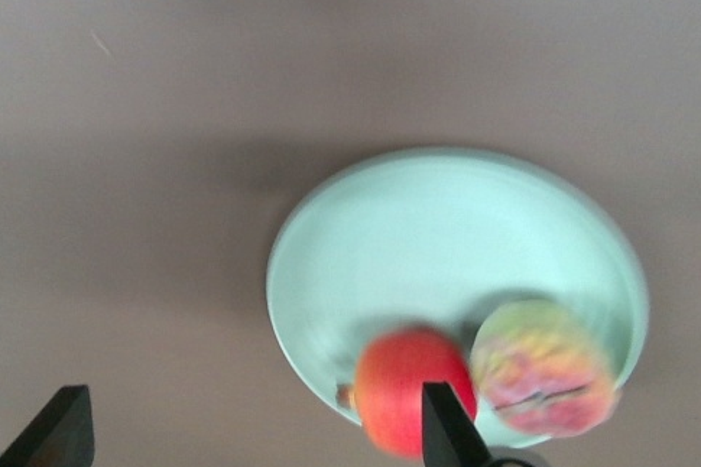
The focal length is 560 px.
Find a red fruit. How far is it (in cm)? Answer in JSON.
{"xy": [401, 360], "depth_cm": 35.6}
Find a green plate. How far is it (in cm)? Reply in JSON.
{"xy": [429, 237], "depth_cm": 35.3}
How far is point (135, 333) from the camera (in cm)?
46.6
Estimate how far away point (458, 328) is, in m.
0.374
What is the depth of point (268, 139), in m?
0.359
